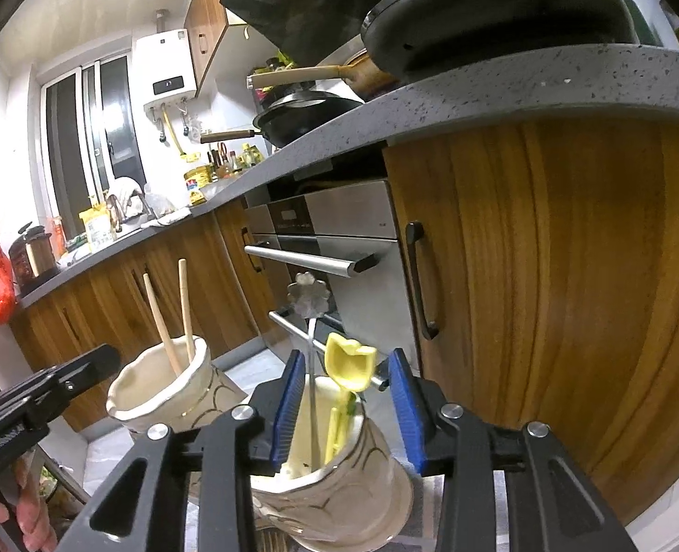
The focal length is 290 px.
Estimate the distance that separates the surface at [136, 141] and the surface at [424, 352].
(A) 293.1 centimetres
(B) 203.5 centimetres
B
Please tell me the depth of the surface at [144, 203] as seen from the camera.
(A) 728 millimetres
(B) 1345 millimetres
B
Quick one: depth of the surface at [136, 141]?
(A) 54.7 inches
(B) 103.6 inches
A
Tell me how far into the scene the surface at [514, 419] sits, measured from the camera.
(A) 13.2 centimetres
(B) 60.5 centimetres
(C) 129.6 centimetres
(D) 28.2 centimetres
D
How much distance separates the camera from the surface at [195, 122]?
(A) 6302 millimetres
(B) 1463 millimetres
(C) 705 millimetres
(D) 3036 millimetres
B
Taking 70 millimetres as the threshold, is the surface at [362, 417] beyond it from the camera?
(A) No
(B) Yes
B
